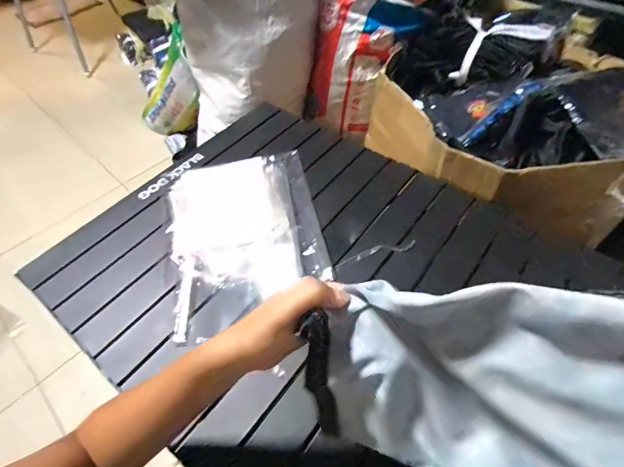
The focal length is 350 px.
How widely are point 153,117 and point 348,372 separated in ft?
4.769

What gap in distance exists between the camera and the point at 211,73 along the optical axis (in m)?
0.896

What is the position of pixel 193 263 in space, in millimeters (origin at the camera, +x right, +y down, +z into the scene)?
(-187, 47, 559)

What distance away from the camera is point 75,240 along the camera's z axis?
602 mm

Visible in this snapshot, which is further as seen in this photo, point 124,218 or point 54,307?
point 124,218

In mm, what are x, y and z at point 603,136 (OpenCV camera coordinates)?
(469, -156, 570)

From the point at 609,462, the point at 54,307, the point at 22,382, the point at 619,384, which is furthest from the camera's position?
the point at 22,382

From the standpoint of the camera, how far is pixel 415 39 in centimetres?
83.7

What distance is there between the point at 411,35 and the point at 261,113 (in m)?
0.401

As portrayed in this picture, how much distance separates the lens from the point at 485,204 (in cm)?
64.3

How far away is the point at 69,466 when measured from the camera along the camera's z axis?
0.293 m

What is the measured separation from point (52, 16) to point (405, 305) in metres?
2.429

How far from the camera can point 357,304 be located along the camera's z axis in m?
0.255

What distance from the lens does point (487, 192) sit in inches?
24.99

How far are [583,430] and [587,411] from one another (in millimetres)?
16

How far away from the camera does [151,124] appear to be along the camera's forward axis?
149.0 cm

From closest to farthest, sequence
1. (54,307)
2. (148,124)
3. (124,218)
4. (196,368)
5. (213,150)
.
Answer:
(196,368) < (54,307) < (124,218) < (213,150) < (148,124)

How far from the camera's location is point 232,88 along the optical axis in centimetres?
86.3

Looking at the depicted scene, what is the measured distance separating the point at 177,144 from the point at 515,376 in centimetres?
155.3

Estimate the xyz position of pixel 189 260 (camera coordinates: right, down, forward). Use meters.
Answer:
(-0.193, 0.043, 0.558)

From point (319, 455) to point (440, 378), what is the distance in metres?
0.212

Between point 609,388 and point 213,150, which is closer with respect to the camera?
point 609,388
